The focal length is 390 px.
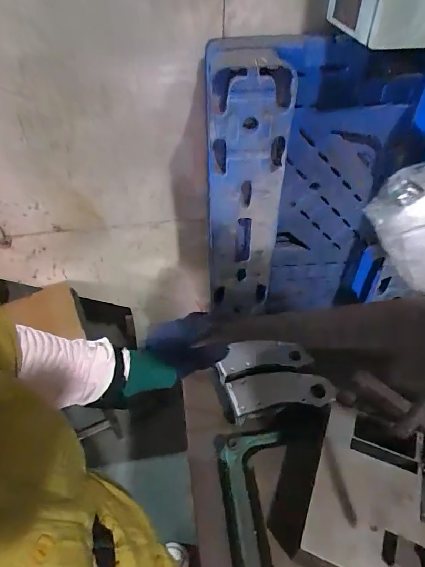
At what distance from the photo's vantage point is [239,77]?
60.2cm

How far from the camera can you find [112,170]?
0.887 metres

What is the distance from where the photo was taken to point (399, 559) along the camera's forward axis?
15.56 inches

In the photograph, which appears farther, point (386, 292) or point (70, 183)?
point (386, 292)

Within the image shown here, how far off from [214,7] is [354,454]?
2.485 feet

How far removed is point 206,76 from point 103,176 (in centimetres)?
34.0

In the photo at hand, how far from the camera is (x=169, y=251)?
1.075 m

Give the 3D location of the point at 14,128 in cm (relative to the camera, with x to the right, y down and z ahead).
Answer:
(-41.1, -32.2, 80.2)

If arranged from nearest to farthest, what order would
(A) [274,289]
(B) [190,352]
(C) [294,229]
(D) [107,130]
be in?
1. (B) [190,352]
2. (D) [107,130]
3. (C) [294,229]
4. (A) [274,289]

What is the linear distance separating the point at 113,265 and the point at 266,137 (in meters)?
0.569

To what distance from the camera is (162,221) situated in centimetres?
101.9

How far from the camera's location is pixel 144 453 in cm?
132.3

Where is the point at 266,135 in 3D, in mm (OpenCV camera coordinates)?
(96, -261, 680)

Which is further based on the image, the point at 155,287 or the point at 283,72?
the point at 155,287

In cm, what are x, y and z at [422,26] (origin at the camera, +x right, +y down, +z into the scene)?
(34.5, -42.3, 63.7)

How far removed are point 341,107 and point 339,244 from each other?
0.384 metres

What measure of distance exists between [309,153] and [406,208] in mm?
782

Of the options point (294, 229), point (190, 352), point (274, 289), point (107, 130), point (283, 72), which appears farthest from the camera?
point (274, 289)

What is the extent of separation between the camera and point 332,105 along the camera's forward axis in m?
0.781

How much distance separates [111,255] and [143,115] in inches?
14.99

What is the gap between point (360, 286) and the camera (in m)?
1.173

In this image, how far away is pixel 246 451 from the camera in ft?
1.925

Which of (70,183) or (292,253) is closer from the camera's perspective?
(70,183)
